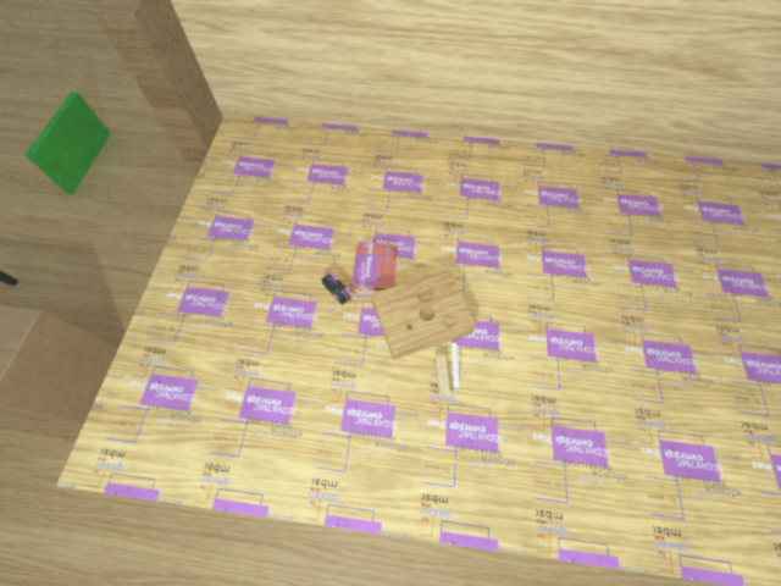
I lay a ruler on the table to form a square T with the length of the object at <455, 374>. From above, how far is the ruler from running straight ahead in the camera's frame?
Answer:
89°.
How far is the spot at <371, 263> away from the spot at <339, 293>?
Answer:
12 cm.
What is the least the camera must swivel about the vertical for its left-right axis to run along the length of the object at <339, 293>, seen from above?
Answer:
48°.
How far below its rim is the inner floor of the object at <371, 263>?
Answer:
1 cm.
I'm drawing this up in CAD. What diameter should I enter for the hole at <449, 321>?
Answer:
3 cm.
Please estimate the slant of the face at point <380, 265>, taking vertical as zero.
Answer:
90°.
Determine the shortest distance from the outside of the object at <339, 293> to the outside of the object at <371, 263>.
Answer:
2 cm.
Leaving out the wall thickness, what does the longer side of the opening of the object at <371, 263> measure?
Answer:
11 cm.
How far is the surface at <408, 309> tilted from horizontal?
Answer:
0°.
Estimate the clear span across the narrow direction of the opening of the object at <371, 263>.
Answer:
9 cm.
